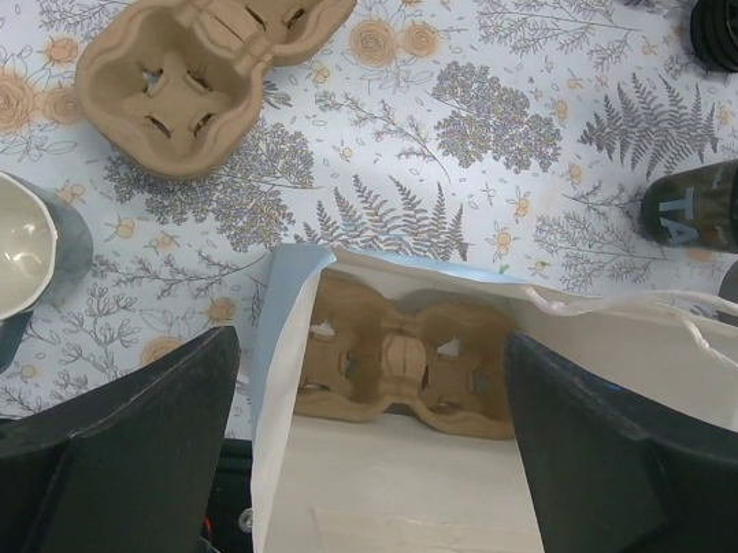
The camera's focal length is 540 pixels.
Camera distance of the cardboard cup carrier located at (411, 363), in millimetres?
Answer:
405
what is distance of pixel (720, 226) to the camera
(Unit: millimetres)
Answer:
413
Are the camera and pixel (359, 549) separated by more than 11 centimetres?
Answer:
Yes.
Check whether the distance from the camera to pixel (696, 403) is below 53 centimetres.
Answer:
Yes.
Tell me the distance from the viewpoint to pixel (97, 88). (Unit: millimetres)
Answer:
346
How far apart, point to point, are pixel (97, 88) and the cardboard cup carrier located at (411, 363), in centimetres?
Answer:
28.6
